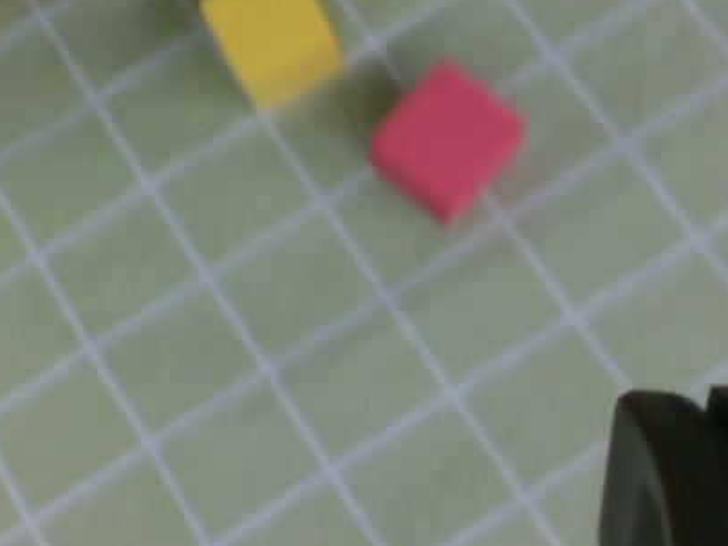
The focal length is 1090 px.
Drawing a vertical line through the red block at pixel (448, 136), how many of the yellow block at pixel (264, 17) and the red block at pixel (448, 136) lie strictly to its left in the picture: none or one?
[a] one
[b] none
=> a
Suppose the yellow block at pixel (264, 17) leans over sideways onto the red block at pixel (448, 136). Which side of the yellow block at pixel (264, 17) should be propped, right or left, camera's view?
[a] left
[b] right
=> b
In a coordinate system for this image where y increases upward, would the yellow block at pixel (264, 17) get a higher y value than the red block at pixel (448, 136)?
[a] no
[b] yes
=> b
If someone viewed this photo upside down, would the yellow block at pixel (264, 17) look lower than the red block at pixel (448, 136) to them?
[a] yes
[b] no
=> a
